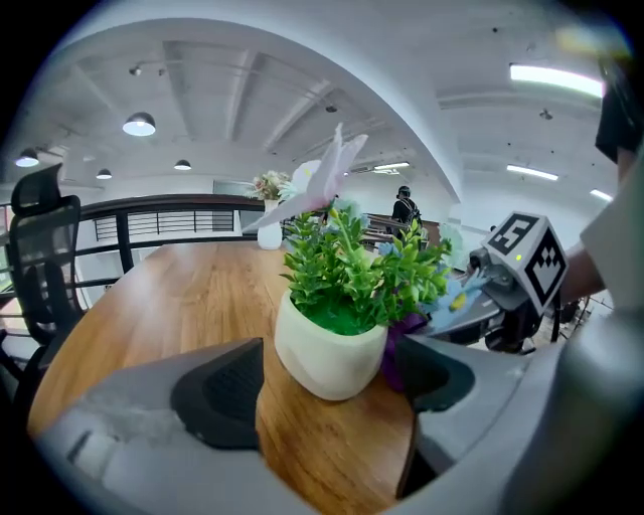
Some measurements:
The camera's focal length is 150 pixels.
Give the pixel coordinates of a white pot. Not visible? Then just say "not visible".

(327, 352)

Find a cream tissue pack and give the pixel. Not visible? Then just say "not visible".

not visible

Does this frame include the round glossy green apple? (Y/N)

N

